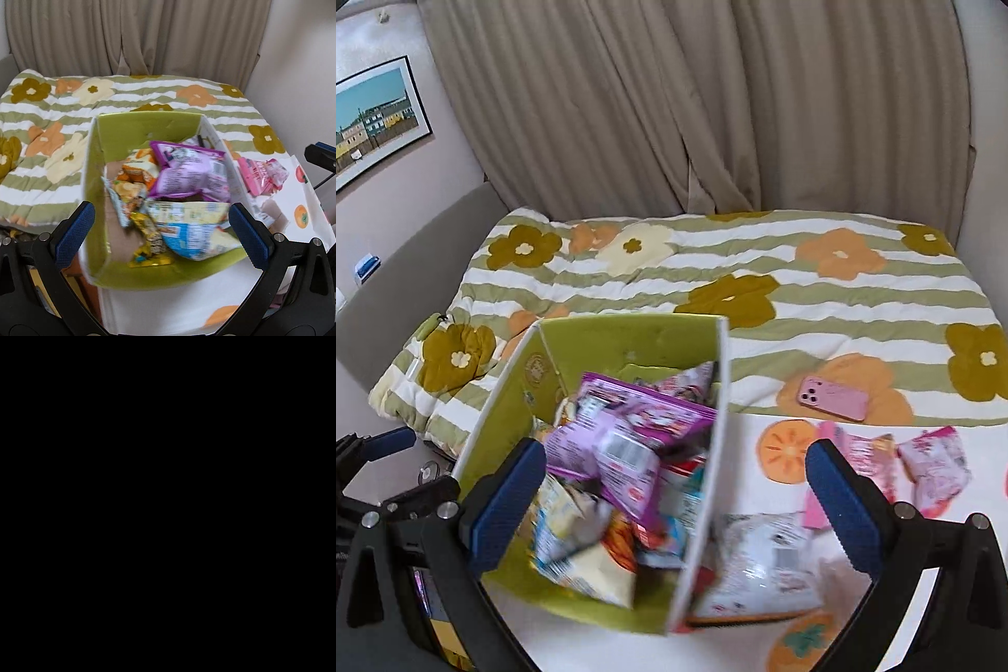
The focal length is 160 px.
The depth of the green-lined box at (136, 129) is 33.9 centimeters.
Checking the purple packet at (188, 173) against the surface at (206, 48), the farther from the camera turns out to be the surface at (206, 48).
The surface at (157, 204) lies at roughly 22.2 centimeters from the camera.
The distance from the camera to the orange packet at (136, 176) is 28.6 centimeters.
